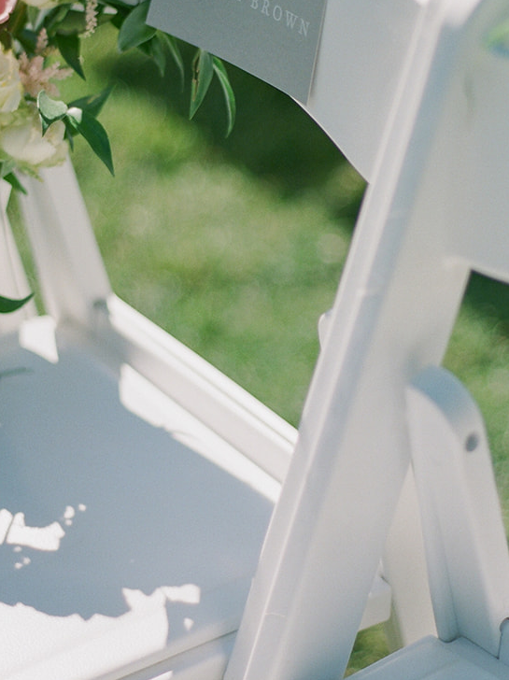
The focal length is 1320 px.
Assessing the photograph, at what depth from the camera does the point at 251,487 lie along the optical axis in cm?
107

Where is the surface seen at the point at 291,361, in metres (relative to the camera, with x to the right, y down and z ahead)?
(0.05, 0.03, 1.89)

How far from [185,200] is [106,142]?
1.25 m

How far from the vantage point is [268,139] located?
7.65 ft

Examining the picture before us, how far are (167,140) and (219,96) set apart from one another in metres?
0.16

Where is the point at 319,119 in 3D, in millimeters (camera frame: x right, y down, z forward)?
(44, -148, 880)

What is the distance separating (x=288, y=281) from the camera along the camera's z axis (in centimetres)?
203

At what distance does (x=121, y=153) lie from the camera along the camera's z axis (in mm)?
2267

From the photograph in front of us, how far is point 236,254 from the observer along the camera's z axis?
2.09 meters

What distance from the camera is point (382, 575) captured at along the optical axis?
101cm

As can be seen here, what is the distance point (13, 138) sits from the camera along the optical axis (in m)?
0.97

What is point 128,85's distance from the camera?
2436 millimetres

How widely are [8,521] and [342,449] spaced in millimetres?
302

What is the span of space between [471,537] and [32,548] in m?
0.32

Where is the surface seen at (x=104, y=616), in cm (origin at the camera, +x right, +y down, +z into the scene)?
(-10, 19, 93)

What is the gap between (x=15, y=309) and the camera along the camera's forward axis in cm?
102
